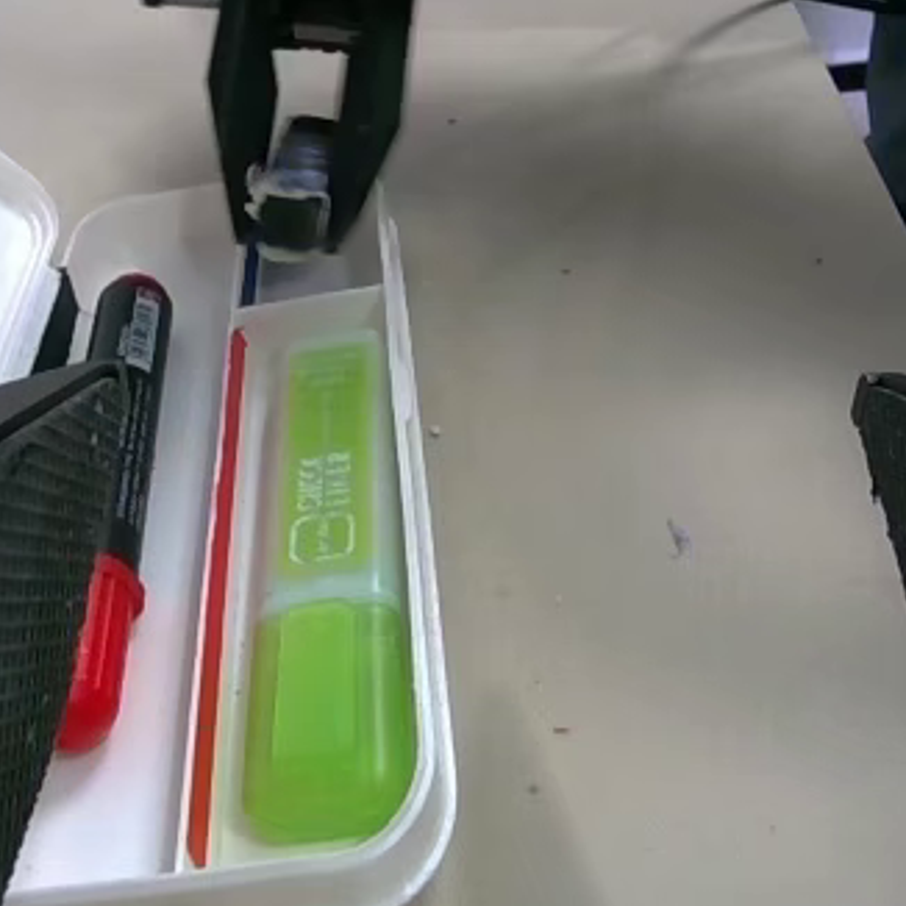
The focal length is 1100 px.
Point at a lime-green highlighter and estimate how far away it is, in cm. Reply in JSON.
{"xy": [332, 707], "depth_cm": 19.5}
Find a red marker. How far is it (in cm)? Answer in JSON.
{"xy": [134, 312], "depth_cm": 27.8}
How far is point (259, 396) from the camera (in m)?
0.267
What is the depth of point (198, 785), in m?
0.190
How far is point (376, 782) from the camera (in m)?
0.185
